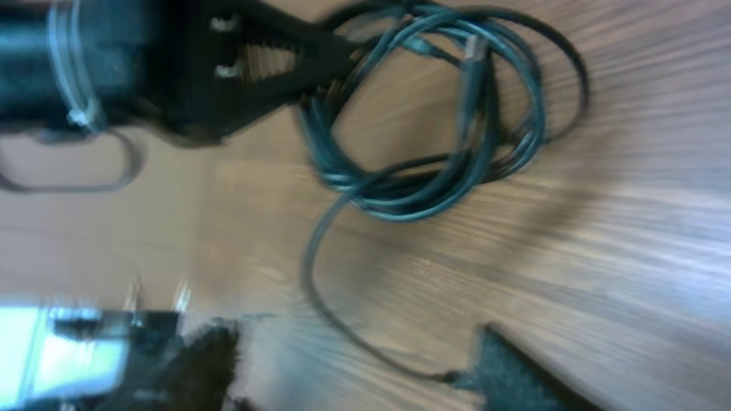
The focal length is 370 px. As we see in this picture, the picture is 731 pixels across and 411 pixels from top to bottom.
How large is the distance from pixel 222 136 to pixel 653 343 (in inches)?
10.16

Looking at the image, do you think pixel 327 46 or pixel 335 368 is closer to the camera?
pixel 327 46

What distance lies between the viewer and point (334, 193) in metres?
0.472

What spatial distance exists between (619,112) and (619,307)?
0.122 meters

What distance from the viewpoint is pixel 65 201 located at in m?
0.724

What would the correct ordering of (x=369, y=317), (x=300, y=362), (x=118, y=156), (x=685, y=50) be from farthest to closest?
1. (x=118, y=156)
2. (x=300, y=362)
3. (x=369, y=317)
4. (x=685, y=50)

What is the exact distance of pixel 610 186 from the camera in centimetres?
23.1

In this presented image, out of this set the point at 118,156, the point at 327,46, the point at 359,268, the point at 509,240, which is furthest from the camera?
the point at 118,156

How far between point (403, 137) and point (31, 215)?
744 mm

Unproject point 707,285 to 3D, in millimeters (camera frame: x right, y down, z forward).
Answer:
(178, 42, 189)

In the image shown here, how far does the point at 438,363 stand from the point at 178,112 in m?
0.268

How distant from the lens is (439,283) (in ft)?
1.052

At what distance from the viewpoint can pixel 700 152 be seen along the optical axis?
0.201 meters

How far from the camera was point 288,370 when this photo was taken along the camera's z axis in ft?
1.580

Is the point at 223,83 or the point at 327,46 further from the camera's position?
the point at 327,46

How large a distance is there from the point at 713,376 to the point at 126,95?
0.977 feet

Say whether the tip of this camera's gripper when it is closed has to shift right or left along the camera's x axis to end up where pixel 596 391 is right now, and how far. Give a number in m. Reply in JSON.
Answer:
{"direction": "right", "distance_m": 0.139}

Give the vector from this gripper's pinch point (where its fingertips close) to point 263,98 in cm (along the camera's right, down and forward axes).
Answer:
(-4.5, -8.2, 7.3)

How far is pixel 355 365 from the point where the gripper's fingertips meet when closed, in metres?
0.318

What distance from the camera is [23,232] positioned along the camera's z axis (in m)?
0.693

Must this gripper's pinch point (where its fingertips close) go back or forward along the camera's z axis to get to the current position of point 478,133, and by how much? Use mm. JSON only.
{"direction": "forward", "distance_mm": 85}

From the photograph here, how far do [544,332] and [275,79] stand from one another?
0.751 feet

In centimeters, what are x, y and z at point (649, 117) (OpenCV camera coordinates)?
(17.4, -5.2, 22.2)

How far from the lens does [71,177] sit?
2.373 ft

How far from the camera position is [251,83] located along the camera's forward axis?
0.544 feet

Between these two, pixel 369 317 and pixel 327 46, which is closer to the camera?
pixel 327 46

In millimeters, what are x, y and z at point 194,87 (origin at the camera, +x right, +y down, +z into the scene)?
(-69, -48, 152)
